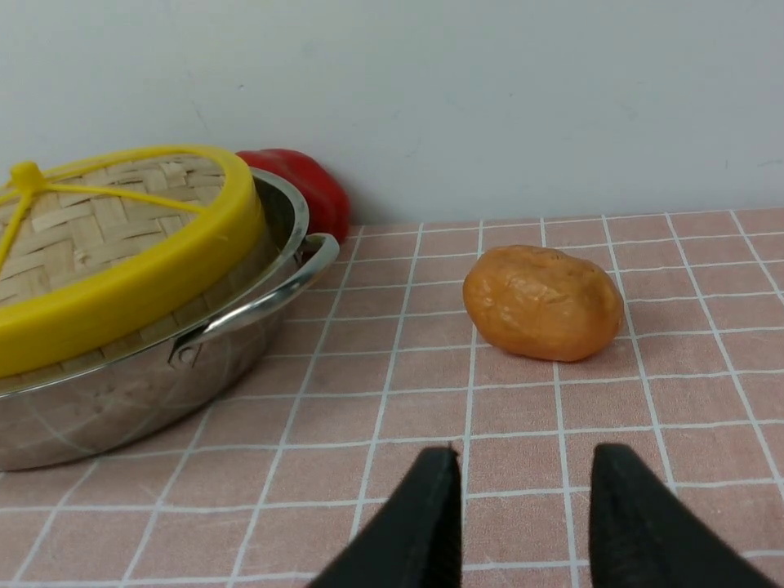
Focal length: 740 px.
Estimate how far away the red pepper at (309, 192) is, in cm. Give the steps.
Real size ≈ 8.1 cm
Opposite edges: (269, 149), (347, 232)
Size in pixels = √((347 − 269)² + (232 − 149)²) = 114 px
Distance = focal length × real size / size in pixels = 740 × 8.1 / 114 = 52.6 cm
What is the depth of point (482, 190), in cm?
57.4
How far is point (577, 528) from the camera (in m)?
0.315
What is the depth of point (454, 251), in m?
0.544
